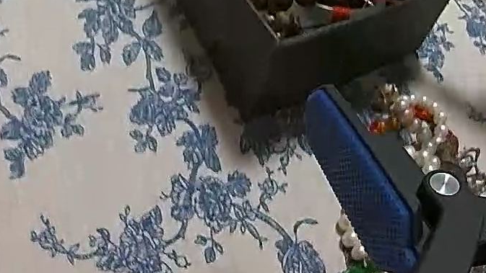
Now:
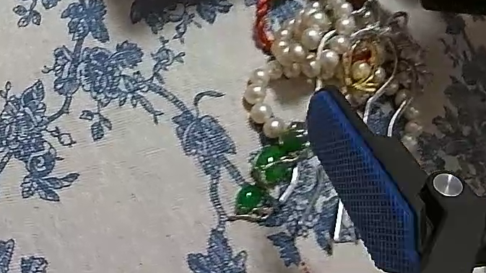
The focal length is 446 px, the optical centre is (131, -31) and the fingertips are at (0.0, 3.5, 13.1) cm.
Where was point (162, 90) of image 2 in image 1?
[267, 218]
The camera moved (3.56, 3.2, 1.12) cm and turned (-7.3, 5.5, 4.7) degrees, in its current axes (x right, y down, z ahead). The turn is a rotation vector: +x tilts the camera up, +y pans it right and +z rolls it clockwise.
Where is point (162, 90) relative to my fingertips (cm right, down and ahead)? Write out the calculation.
Same point in image 1: (267, 218)
Lens distortion: too large to triangulate
Depth ≈ 16.0 cm
Right of the camera ≈ 1.1 cm
Down from the camera ≈ 4.5 cm
From the fingertips = (right, down, depth) - fingertips = (1.1, 4.5, 16.0) - (0.0, 3.5, 13.1) = (1.1, 1.0, 2.9) cm
Is that point where the fingertips would close? no
